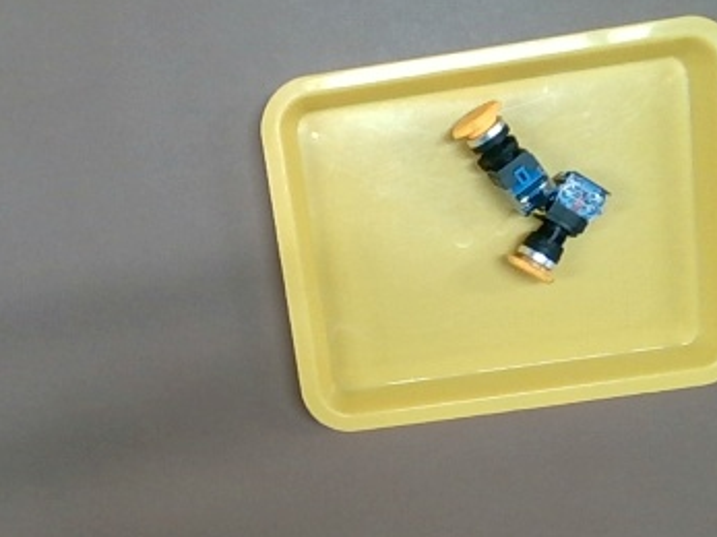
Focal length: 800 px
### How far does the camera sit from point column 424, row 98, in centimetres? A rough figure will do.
60 cm

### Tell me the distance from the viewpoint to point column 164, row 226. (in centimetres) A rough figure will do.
60 cm

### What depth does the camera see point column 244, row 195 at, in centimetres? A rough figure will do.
60 cm

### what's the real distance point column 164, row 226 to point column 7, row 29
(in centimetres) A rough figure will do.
18 cm

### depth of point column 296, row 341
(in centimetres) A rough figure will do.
60 cm

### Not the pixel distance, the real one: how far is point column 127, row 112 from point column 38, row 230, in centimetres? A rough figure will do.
11 cm

